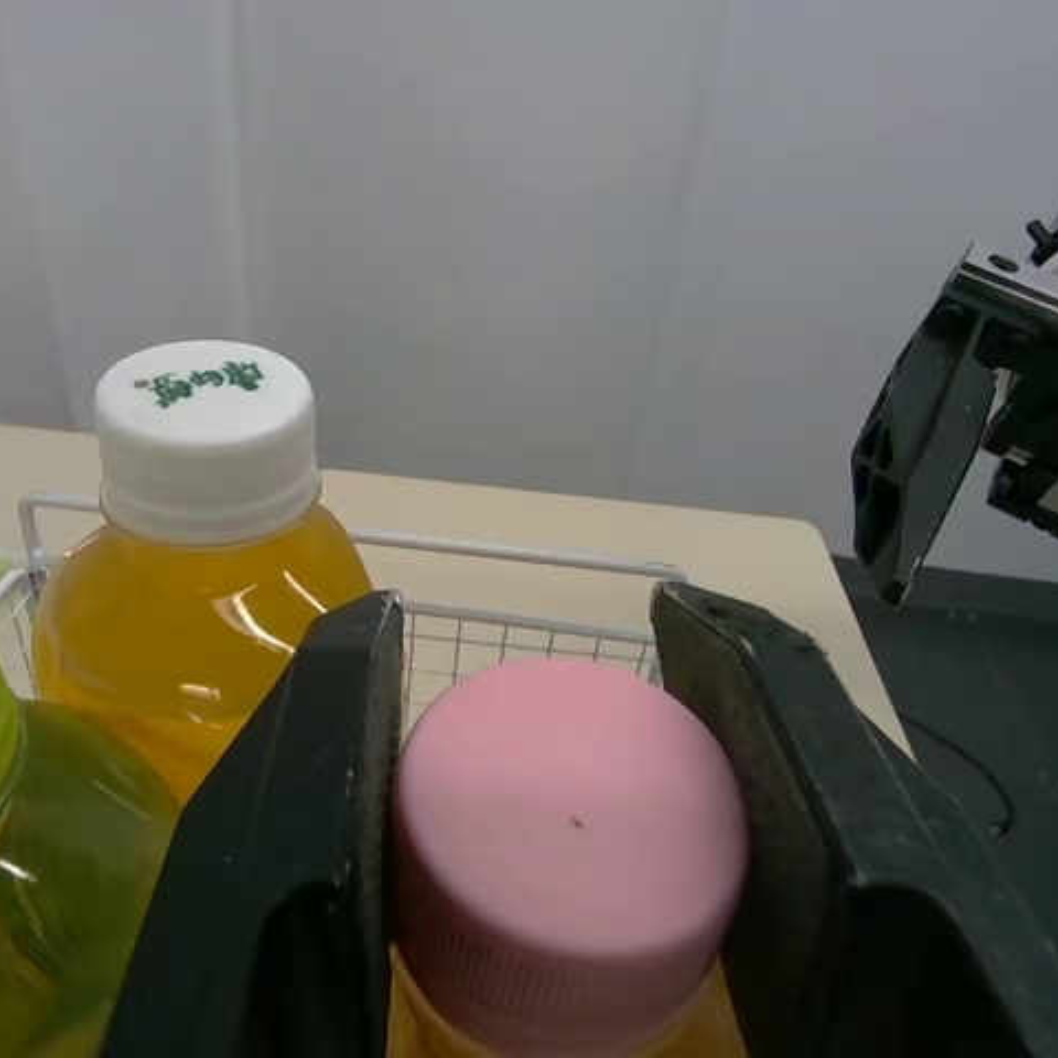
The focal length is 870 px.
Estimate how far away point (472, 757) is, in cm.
7.5
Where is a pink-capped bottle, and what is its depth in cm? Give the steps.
Location: (571, 816)
Opposite edges: (395, 858), (746, 858)
Size in the image = 746 − 395 = 351 px
Actual size ≈ 2.8 cm
Distance from the camera = focal length × actual size ÷ size in the image = 870 × 2.8 ÷ 351 = 6.9 cm
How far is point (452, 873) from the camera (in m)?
0.07
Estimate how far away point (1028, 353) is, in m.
0.17
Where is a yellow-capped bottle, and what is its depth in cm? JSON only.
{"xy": [175, 616], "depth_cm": 12.6}
